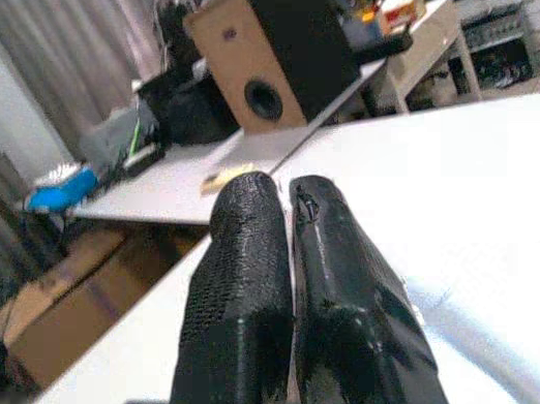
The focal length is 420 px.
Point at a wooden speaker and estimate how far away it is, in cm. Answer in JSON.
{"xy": [270, 38], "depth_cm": 84.1}
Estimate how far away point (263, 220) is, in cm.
7.3
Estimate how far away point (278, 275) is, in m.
0.063
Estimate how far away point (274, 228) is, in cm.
7.2
